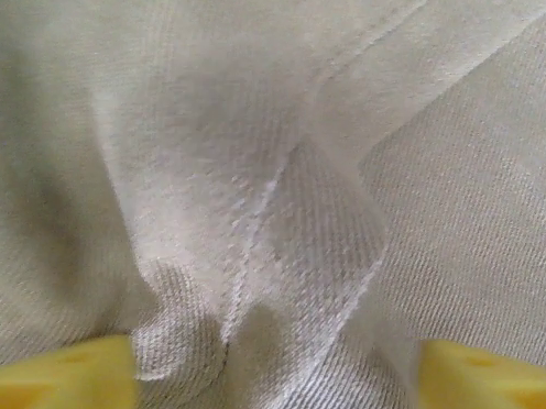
[INFO] true distance the spot at pixel (189, 285) to the spot at pixel (122, 194): 29 millimeters
[INFO] sensor-to-spot at pixel (21, 342) distance: 103 millimeters
[INFO] d(the spot at pixel (36, 99), the spot at pixel (71, 117)): 10 millimeters
[INFO] the spot at pixel (71, 117) distance from lens: 114 millimeters
[INFO] range to the spot at pixel (189, 285): 106 millimeters
